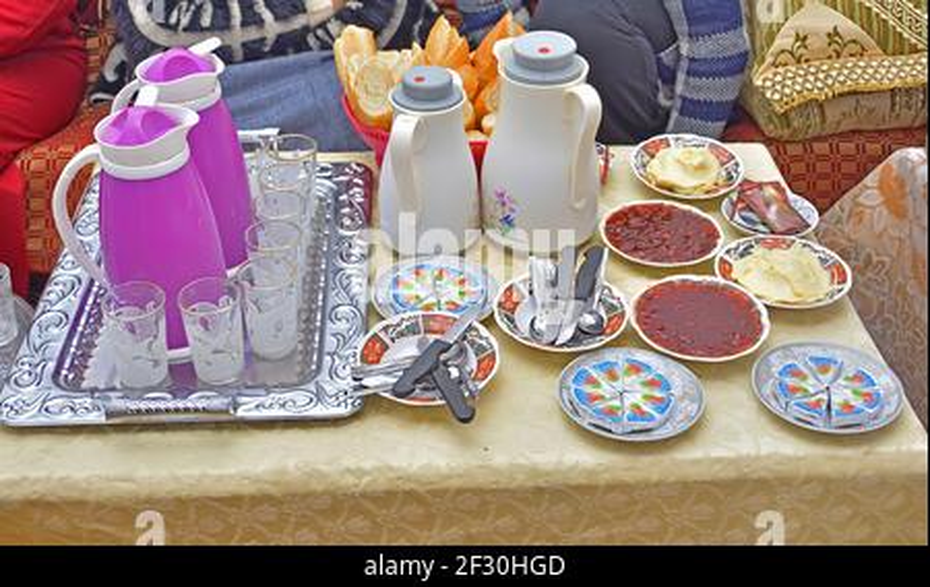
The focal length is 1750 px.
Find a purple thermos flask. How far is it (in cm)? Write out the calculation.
Position in the image: (145, 207)
Opposite edges: (127, 108), (174, 348)
Size in pixels = √((174 - 127)² + (348 - 108)²) = 245 px
True size ≈ 27.1 cm
Distance from the camera = focal length · true size / size in pixels = 1750 · 27.1 / 245 = 193.6 cm
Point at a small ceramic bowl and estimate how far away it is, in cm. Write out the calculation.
Position in the image: (695, 356)
Opposite edges: (631, 311), (769, 327)
Size in pixels = √((769 - 631)² + (327 - 311)²) = 139 px
True size ≈ 16.4 cm
Distance from the camera = focal length · true size / size in pixels = 1750 · 16.4 / 139 = 206.5 cm
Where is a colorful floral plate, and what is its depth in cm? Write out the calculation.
Position in the image: (827, 387)
Opposite edges: (753, 373), (902, 404)
Size in pixels = √((902 - 753)² + (404 - 373)²) = 152 px
True size ≈ 17.1 cm
Distance from the camera = focal length · true size / size in pixels = 1750 · 17.1 / 152 = 196.9 cm
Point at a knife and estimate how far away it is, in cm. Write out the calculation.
Position in the image: (441, 371)
Opposite edges: (437, 387), (476, 306)
Size in pixels = √((476 - 437)² + (387 - 306)²) = 90 px
True size ≈ 10.0 cm
Distance from the camera = focal length · true size / size in pixels = 1750 · 10.0 / 90 = 194.4 cm
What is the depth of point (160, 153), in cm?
191.4
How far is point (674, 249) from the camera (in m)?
2.216
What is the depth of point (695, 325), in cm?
207.6
